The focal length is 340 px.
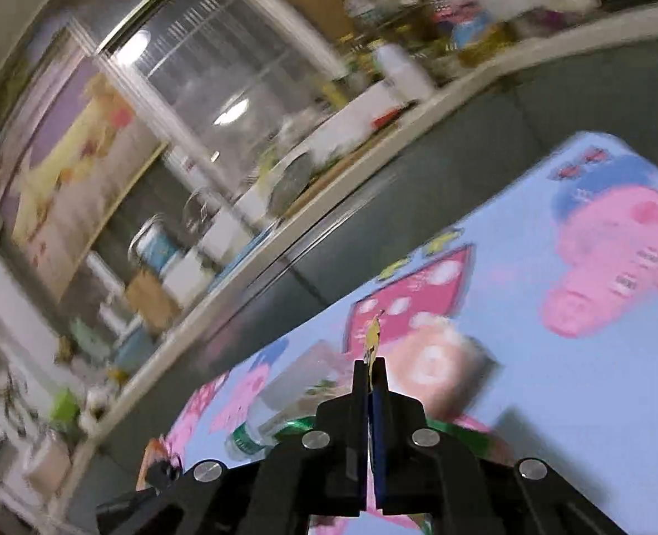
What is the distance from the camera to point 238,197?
134.0cm

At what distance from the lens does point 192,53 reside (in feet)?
4.444

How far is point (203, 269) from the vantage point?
123.7 centimetres

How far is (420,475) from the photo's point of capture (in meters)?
0.064

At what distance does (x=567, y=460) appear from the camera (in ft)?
0.490

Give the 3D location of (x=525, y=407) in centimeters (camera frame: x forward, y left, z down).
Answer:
(20.2, -13.9, 9.9)

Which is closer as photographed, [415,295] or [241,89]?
[415,295]

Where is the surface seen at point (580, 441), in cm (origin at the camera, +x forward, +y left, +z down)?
(15.1, -15.5, 10.7)

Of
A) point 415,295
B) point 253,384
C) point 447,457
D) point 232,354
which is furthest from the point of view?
point 232,354

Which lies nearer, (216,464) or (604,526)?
(604,526)

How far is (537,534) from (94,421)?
1.752 metres

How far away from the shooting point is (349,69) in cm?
125.7

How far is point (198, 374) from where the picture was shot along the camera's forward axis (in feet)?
3.126

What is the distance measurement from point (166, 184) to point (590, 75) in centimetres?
156.5

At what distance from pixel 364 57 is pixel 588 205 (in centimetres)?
122.8

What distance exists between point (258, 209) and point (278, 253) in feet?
1.682

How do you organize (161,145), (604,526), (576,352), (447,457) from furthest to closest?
1. (161,145)
2. (576,352)
3. (447,457)
4. (604,526)

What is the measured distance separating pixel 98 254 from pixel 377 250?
145.2 centimetres

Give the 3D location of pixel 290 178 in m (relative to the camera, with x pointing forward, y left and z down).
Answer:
(1.215, 0.144, -0.322)

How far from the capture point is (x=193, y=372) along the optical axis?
95.1cm

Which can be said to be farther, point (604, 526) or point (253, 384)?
point (253, 384)

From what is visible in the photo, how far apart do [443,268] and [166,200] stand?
54.29 inches

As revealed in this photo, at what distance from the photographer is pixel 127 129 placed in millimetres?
1301
